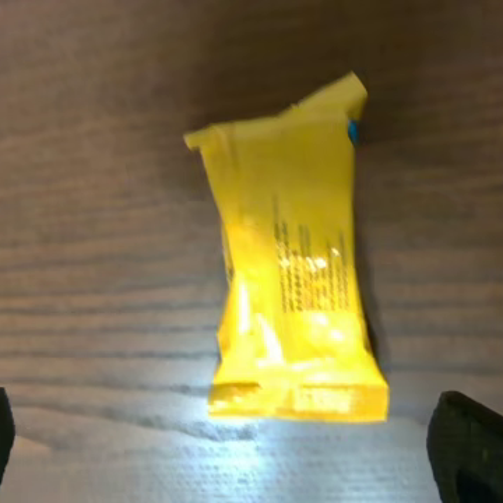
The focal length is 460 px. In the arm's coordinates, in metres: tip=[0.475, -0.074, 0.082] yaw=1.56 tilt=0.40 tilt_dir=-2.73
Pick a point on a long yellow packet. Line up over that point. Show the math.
Long yellow packet: at (299, 372)
Spot straight below the gripper: (245, 332)
Offset right in the picture: about 0.019 m
Offset up in the picture: about -0.015 m
Picture right, in the arm's axes = (cos(yaw), sin(yaw)) = (cos(1.56), sin(1.56)) = (0.011, 1.000)
Picture up, in the arm's axes = (-sin(yaw), cos(yaw)) = (-1.000, 0.011)
Move = offset right * picture right + offset up * picture up = 0.019 * (0.011, 1.000) + (-0.015) * (-1.000, 0.011) = (0.015, 0.019) m
Goal = tip + move = (0.475, -0.074) + (0.015, 0.019) = (0.490, -0.055) m
Distance to move = sqrt(0.015^2 + 0.019^2) = 0.024 m
Lined up to begin with (within 0.02 m)? 0.024 >= 0.02, so no
